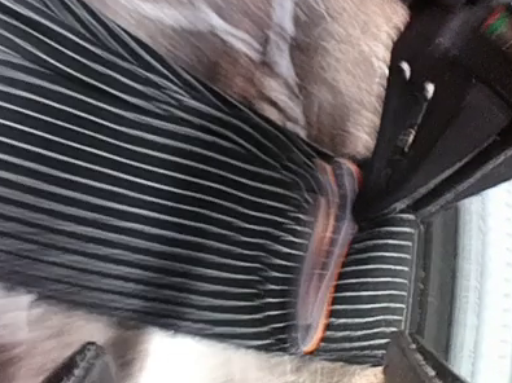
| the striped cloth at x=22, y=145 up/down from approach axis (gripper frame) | up by 1.0 in |
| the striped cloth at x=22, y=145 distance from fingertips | 4.0 in |
